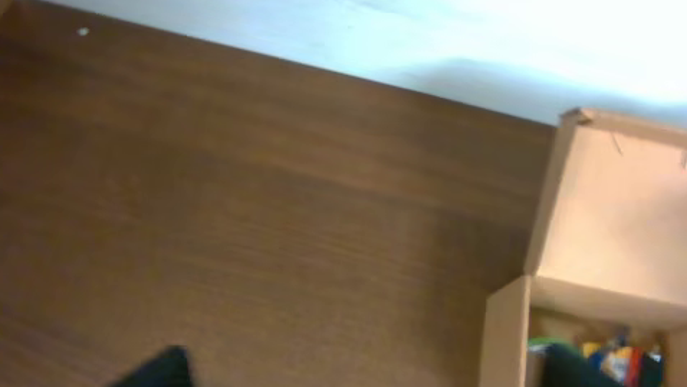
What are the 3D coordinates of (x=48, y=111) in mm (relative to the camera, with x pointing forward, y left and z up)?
(559, 340, 94)

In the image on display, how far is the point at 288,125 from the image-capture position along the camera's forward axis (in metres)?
0.563

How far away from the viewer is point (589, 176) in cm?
37.9

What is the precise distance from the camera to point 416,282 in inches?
19.16

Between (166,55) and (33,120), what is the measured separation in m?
0.166

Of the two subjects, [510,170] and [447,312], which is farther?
[510,170]

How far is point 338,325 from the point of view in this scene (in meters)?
0.466

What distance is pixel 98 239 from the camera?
0.496 m

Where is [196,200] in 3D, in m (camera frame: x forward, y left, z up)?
(0.518, 0.159, -0.008)

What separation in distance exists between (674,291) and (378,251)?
27.5 cm

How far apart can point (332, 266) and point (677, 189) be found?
0.326 metres

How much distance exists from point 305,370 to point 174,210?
0.219 metres

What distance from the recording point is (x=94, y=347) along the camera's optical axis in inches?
17.74

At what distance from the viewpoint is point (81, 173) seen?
527 millimetres

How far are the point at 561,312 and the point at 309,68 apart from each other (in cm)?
41.2

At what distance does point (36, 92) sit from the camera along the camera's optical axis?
0.570 m

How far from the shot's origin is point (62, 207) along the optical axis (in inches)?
20.05

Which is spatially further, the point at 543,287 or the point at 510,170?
the point at 510,170

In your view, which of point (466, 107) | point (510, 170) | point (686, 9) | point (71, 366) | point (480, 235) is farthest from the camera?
point (466, 107)

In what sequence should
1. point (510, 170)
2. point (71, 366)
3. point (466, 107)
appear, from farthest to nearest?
point (466, 107), point (510, 170), point (71, 366)

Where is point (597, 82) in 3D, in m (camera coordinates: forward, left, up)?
(0.492, -0.276, 0.121)

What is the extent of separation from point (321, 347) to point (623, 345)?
307 mm

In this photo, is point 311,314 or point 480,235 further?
point 480,235
